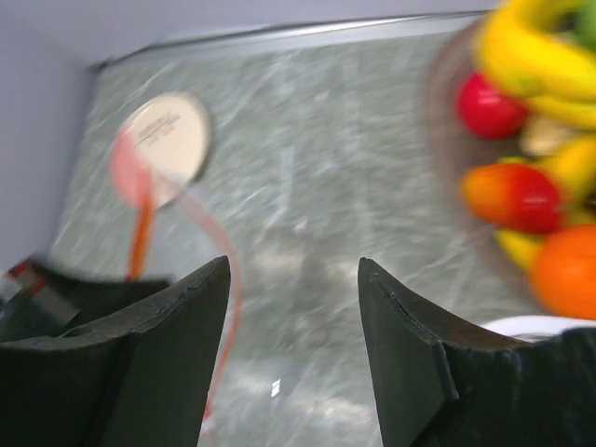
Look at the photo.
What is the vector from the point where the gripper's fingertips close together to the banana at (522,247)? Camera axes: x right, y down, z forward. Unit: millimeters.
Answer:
[200, 4, 174]
